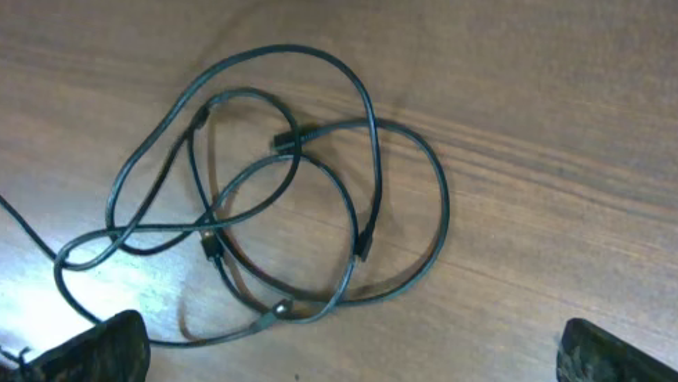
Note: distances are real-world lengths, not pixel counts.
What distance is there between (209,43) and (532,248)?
33.6 centimetres

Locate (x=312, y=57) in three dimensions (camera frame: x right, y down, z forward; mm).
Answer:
(-23, -117, 389)

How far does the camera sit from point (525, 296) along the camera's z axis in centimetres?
31.9

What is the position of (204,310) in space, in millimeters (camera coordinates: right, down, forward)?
(-119, 106, 408)

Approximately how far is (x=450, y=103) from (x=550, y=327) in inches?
7.03

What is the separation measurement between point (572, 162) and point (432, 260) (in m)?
0.124

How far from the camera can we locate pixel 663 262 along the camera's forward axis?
0.953ft

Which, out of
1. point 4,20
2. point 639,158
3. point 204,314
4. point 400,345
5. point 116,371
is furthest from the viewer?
point 4,20

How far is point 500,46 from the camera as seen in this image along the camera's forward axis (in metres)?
0.336

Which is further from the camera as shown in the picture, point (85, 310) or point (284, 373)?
point (85, 310)

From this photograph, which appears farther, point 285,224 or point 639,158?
point 285,224

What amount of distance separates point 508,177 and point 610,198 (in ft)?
0.228

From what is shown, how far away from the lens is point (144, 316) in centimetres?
43.0

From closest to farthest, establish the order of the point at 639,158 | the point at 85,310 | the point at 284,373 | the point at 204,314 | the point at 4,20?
the point at 639,158 → the point at 284,373 → the point at 204,314 → the point at 85,310 → the point at 4,20

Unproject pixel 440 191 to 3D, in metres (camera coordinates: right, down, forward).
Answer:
(0.079, 0.000, 0.344)

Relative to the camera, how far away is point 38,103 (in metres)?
0.497

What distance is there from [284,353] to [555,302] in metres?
0.216

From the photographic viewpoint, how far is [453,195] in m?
0.341

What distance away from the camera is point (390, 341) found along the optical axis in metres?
0.350

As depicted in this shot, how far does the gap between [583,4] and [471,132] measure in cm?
12.3

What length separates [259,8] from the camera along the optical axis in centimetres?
41.1

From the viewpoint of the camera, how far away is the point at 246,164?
40.3 cm

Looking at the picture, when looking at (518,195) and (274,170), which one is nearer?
(518,195)
